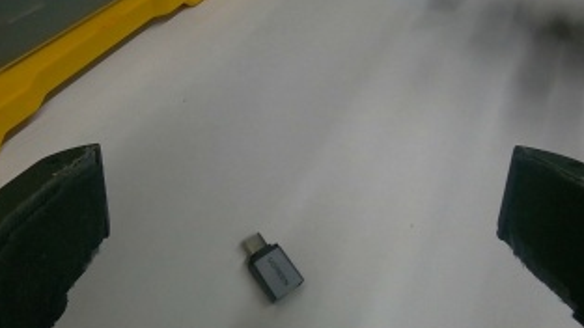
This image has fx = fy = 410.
the small USB adapter_width (meters): 0.015
length of the small USB adapter (meters): 0.027
the small USB adapter z distance from camera (meters): 0.158
